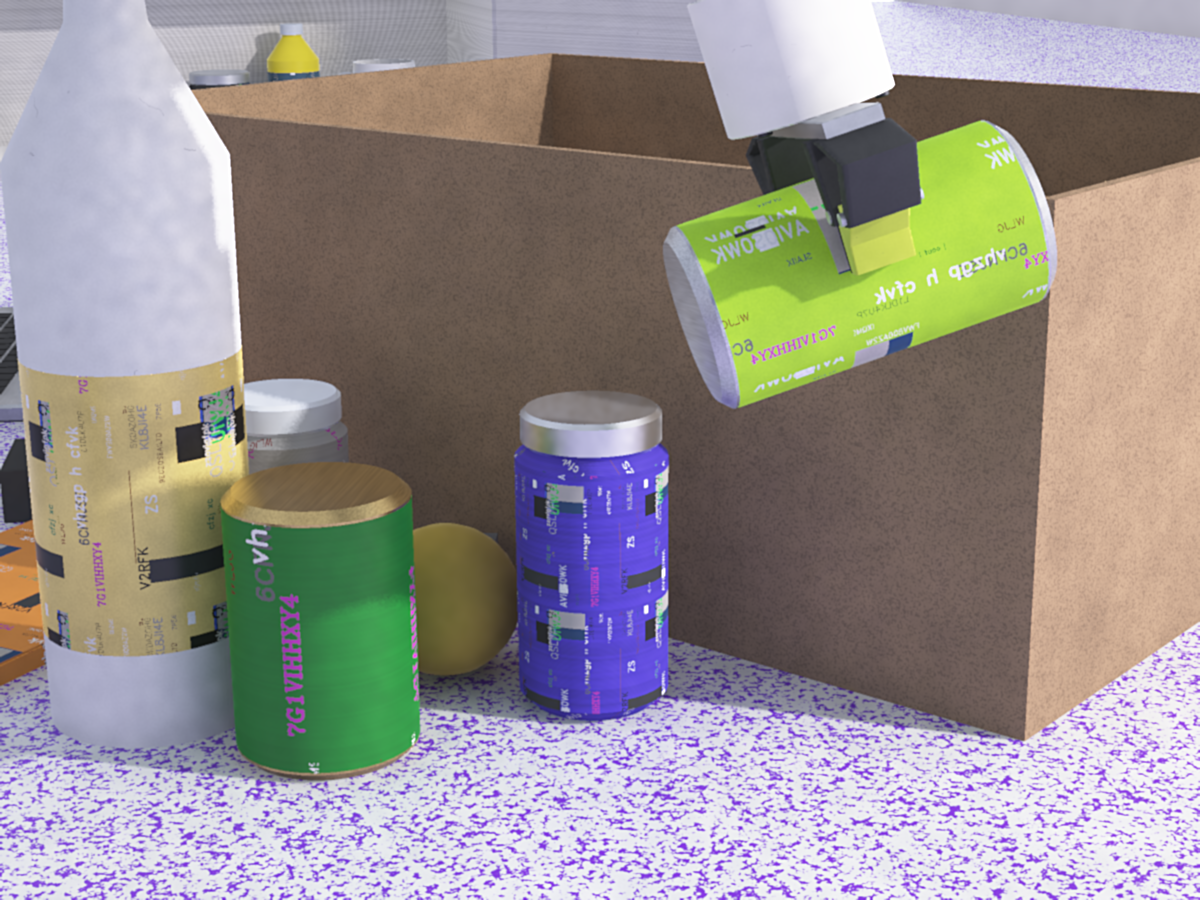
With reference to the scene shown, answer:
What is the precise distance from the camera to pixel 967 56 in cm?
391.3

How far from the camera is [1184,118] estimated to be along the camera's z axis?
109.7 centimetres

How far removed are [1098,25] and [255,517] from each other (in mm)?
4336

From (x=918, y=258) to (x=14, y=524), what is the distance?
2.008 feet

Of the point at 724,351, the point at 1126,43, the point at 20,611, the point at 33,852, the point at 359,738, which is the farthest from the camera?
the point at 1126,43

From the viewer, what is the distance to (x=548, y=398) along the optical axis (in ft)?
2.67

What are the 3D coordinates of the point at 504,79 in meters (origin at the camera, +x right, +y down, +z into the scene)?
(-0.066, -0.257, 1.351)

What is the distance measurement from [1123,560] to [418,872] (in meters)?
0.34

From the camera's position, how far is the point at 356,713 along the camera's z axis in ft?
2.46

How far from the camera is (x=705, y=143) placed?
1.31 meters

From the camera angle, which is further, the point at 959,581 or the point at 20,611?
the point at 20,611

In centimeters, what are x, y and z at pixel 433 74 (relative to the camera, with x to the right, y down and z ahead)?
(-11.1, -25.0, 129.7)

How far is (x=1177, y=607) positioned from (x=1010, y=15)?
446.9 centimetres

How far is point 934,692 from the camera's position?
81.2 cm

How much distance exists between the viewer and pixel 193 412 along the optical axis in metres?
0.76

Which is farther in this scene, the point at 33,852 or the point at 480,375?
the point at 480,375

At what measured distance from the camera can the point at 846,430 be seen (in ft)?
2.66
